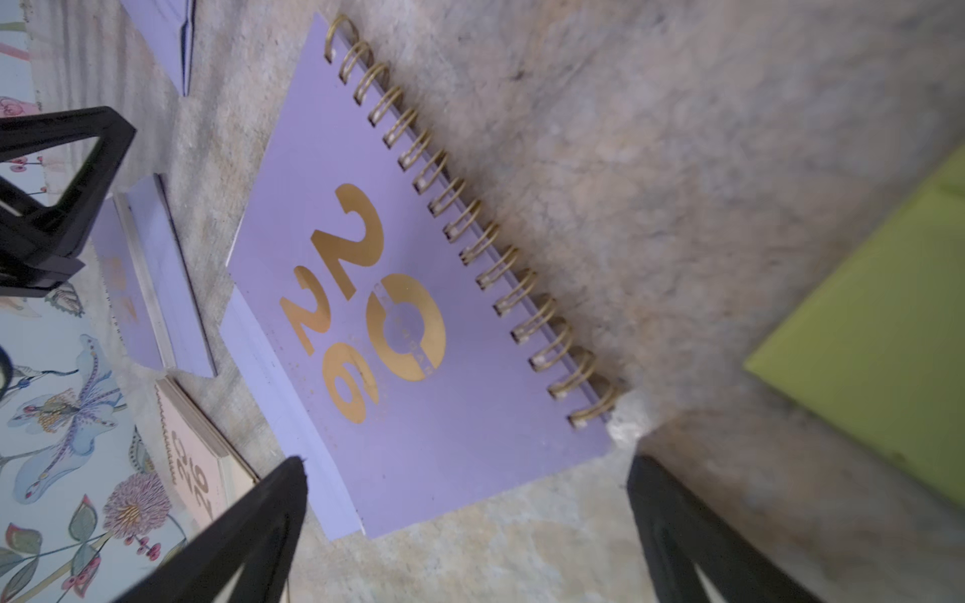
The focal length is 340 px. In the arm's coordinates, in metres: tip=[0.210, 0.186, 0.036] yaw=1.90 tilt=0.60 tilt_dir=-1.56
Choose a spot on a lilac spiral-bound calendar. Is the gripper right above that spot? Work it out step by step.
Lilac spiral-bound calendar: pixel (454, 400)
Where the gripper would land: (505, 440)
Offset right in the picture: about -0.020 m
Offset up in the picture: about 0.007 m
Picture right, in the arm's axes = (cos(yaw), sin(yaw)) = (cos(1.90), sin(1.90)) = (-0.323, 0.946)
Picture up, in the arm's axes = (-sin(yaw), cos(yaw)) = (-0.946, -0.323)
Move = offset right * picture right + offset up * picture up = -0.020 * (-0.323, 0.946) + 0.007 * (-0.946, -0.323) = (0.000, -0.021) m
New position = tip + move = (0.210, 0.186) + (0.000, -0.021) = (0.210, 0.165) m
Length of the move = sqrt(0.000^2 + (-0.021)^2) = 0.021 m
Lined up (within 0.02 m)? 0.021 >= 0.02, so no
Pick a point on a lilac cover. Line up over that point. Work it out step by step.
Lilac cover: pixel (464, 434)
Where the gripper would land: (505, 440)
Offset right in the picture: about -0.016 m
Offset up in the picture: about -0.004 m
Picture right, in the arm's axes = (cos(yaw), sin(yaw)) = (cos(1.90), sin(1.90)) = (-0.323, 0.946)
Picture up, in the arm's axes = (-sin(yaw), cos(yaw)) = (-0.946, -0.323)
Move = offset right * picture right + offset up * picture up = -0.016 * (-0.323, 0.946) + (-0.004) * (-0.946, -0.323) = (0.009, -0.014) m
New position = tip + move = (0.210, 0.186) + (0.009, -0.014) = (0.219, 0.172) m
Length of the move = sqrt(0.009^2 + (-0.014)^2) = 0.017 m
Lined up before moving (within 0.02 m)? 0.017 < 0.02, so yes
